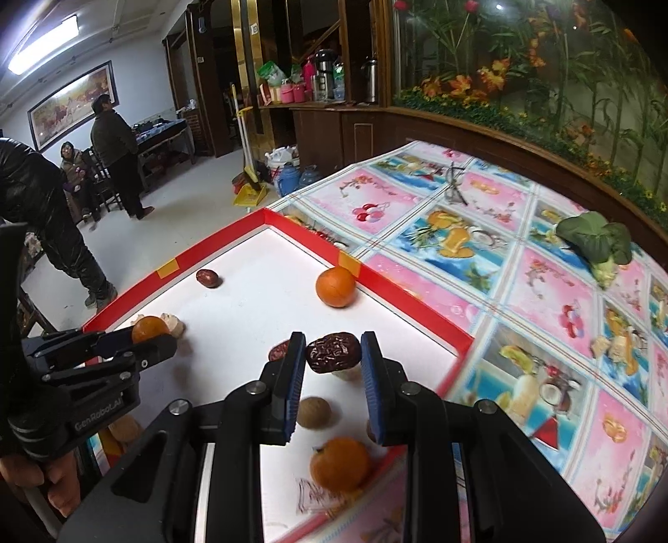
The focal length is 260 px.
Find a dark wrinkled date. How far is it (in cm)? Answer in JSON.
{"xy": [334, 352], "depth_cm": 10.9}
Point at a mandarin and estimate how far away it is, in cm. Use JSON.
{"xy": [339, 464], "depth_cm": 10.1}
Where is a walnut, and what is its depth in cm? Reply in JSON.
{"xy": [313, 412], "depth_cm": 13.2}
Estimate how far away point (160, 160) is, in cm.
285.2
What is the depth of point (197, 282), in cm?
23.2
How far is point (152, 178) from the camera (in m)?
2.806
